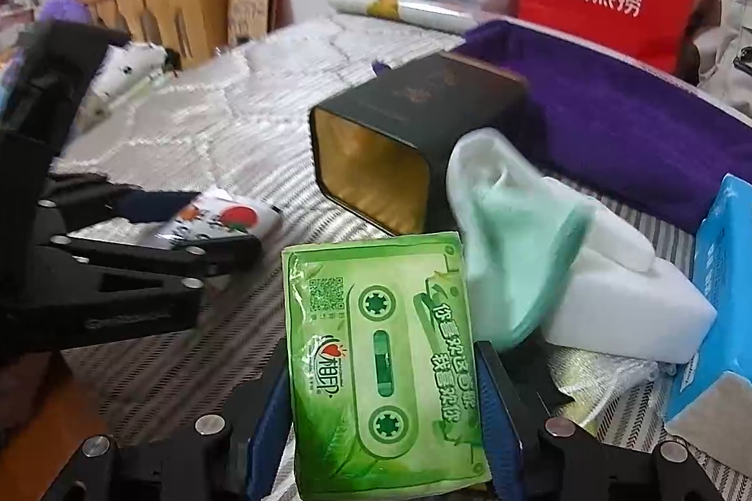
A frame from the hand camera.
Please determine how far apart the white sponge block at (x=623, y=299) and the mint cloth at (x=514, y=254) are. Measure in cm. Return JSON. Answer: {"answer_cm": 5.2}
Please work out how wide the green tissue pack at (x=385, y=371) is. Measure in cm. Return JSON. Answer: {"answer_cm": 4.9}
